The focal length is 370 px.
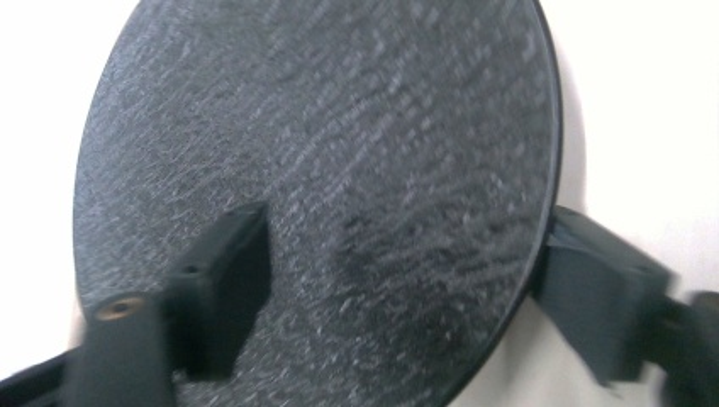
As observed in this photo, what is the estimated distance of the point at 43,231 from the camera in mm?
242

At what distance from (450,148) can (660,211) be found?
0.186 feet

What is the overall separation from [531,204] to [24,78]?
0.380 metres

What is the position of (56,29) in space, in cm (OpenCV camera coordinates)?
(-22.9, -13.1, 27.6)

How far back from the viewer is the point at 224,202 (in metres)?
0.139

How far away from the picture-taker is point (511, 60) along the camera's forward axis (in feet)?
0.355

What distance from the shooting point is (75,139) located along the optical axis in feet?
0.784

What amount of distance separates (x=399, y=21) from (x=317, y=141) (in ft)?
0.166

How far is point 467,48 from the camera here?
0.379ft

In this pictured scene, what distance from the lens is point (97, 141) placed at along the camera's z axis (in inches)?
7.23

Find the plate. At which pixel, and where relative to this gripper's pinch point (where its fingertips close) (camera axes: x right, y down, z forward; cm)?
(339, 168), offset (-1.7, -2.0, 2.0)

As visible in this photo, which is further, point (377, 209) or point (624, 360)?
point (377, 209)

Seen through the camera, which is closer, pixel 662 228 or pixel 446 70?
pixel 662 228

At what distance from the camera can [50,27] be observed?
0.923 ft

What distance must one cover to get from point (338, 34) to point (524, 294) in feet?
0.362

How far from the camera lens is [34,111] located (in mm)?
273

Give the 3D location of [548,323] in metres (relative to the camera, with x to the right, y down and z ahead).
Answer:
(0.051, 0.032, 0.099)

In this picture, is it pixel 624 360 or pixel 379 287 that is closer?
pixel 624 360
